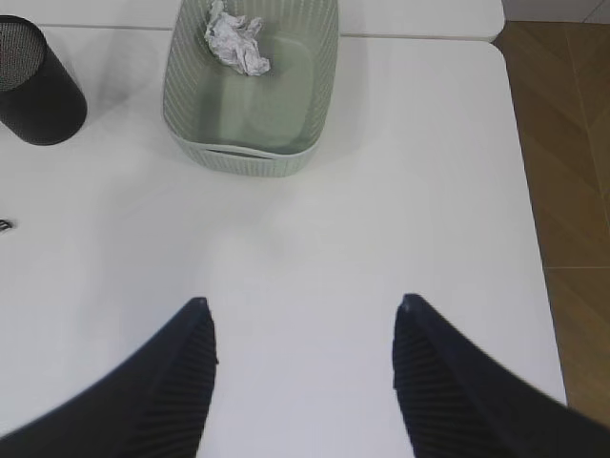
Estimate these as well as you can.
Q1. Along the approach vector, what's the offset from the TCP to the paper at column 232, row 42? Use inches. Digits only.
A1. 16.5

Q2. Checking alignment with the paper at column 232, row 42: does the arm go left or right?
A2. left

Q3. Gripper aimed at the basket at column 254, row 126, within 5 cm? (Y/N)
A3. N

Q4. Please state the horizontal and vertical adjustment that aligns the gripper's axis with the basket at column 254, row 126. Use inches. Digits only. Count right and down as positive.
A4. [-1.8, 2.2]

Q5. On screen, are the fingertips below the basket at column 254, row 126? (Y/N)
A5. Y

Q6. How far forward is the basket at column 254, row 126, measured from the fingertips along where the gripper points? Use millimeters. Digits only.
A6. 414

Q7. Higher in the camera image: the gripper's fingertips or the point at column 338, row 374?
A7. the gripper's fingertips

